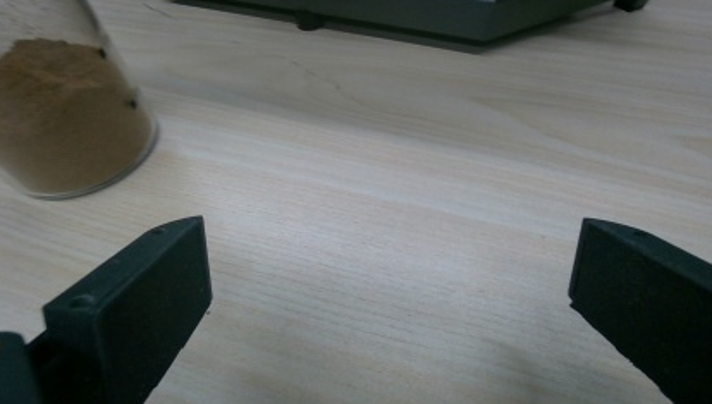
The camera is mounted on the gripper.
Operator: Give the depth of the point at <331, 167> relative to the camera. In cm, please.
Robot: 20.8 cm from the camera.
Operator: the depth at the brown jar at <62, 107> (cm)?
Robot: I'd estimate 16.9 cm.
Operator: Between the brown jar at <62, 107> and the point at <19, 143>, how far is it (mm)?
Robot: Close to 24 mm.
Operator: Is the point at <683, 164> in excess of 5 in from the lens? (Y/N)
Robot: Y
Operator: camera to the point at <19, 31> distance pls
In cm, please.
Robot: Around 14.5 cm.
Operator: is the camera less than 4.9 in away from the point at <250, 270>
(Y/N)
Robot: N
